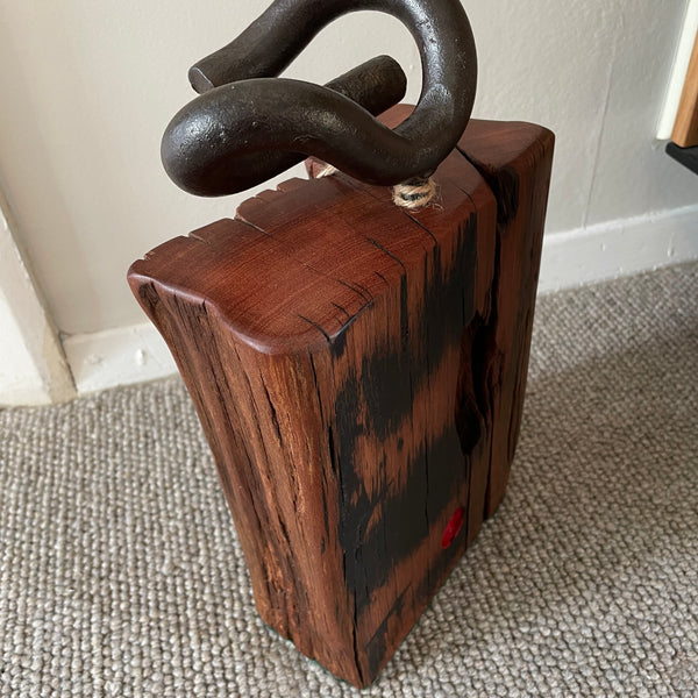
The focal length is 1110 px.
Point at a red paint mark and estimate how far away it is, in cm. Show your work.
Location: (453, 528)
Edges: (443, 548), (462, 507)
Size in the image = √((462 − 443)² + (548 − 507)²) = 45 px
Real size ≈ 3.0 cm
Depth = focal length × real size / size in the image = 1110 × 3.0 / 45 = 74.0 cm
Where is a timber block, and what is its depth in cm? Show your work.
Location: (362, 382)
Edges: (311, 656), (404, 107)
Size in the image = √((404 − 311)² + (656 − 107)²) = 557 px
Real size ≈ 31.0 cm
Depth = focal length × real size / size in the image = 1110 × 31.0 / 557 = 61.8 cm
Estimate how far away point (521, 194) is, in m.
0.643
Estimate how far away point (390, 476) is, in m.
0.643
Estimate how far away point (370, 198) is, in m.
0.616
